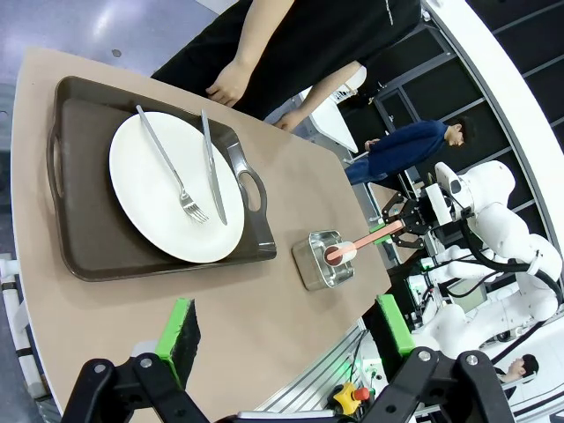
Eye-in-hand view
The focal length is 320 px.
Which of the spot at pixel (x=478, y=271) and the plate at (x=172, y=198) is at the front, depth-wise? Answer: The plate at (x=172, y=198).
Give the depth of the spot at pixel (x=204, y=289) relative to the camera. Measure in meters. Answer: 0.44 m.
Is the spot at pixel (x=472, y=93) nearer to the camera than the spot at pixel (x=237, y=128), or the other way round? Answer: The spot at pixel (x=237, y=128).
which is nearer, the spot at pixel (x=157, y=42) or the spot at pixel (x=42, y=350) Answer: The spot at pixel (x=42, y=350).
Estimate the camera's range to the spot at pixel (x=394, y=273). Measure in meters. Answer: 2.05 m.
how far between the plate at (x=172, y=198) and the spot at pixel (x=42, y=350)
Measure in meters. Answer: 0.28 m.
